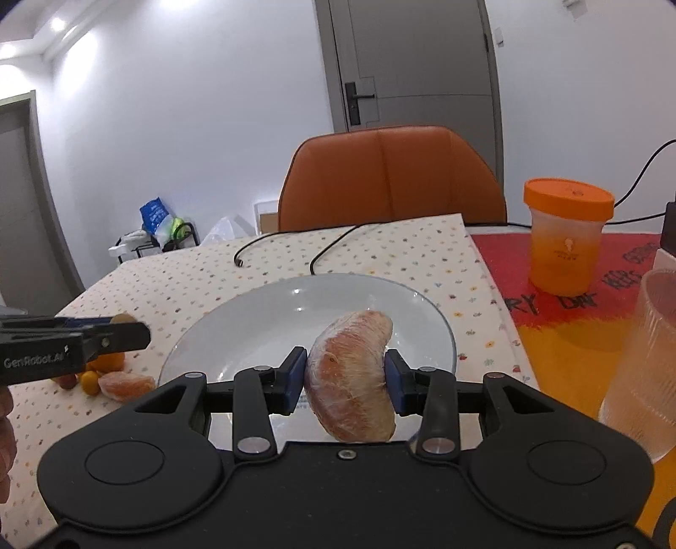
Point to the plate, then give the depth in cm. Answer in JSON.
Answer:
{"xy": [262, 313], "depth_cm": 27.7}

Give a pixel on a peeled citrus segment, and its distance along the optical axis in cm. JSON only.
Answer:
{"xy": [353, 376], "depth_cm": 11.3}

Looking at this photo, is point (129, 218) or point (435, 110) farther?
point (129, 218)

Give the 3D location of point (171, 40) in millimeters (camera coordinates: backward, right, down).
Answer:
(-1306, -1099, -1493)

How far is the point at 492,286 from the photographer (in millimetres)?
300

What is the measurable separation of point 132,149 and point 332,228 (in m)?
2.034

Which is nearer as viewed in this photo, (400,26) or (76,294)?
(400,26)

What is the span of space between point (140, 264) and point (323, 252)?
0.402 metres

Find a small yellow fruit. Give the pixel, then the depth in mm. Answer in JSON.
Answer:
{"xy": [90, 378], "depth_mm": 219}

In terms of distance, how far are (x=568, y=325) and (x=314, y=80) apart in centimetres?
165.4

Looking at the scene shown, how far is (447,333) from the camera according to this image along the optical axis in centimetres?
19.7

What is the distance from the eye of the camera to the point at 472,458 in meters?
0.050

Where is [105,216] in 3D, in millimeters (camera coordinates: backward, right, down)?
(-1946, -1945, -507)

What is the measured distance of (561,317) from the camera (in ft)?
0.813

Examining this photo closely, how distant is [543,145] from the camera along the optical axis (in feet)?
3.303

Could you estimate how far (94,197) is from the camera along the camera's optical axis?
188.3cm

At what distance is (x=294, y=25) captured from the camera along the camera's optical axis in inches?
49.91

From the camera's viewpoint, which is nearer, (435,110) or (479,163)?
(479,163)

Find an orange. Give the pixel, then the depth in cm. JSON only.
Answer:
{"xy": [108, 361], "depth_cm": 24.1}

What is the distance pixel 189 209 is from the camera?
6.064 ft

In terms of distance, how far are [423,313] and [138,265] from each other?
22.78 inches
